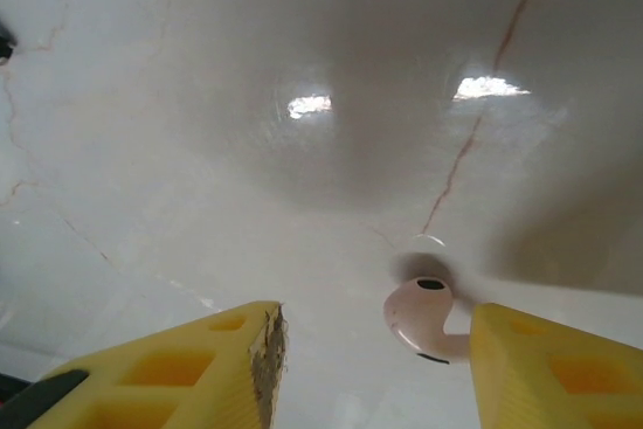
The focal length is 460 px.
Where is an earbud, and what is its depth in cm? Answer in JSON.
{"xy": [415, 311], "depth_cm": 10.0}
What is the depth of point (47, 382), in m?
0.06
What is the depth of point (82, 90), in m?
0.10
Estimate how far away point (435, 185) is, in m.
0.09
